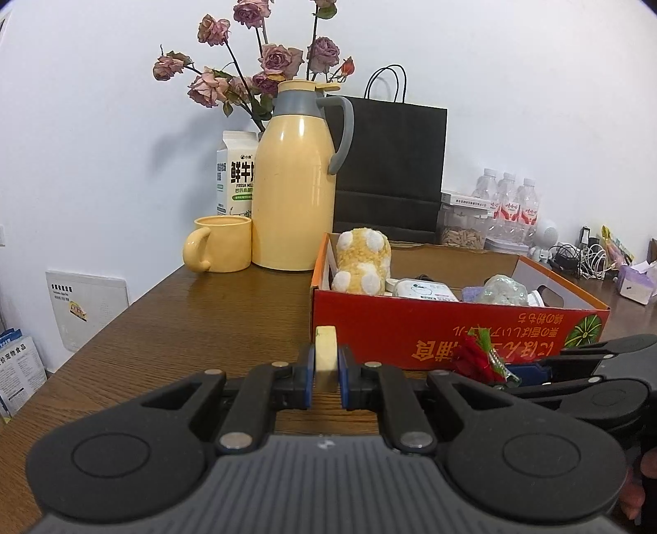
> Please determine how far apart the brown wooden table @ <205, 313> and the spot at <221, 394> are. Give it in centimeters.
roughly 27.3 centimeters
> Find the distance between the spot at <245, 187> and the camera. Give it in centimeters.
53.9 centimeters.
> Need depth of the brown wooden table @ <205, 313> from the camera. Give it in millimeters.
That's 332 millimeters.
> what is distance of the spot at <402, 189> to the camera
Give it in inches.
I'd say 23.6 inches.
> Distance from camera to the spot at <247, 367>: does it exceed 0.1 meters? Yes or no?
yes
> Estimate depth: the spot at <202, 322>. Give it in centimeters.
Approximately 31.3 centimeters.
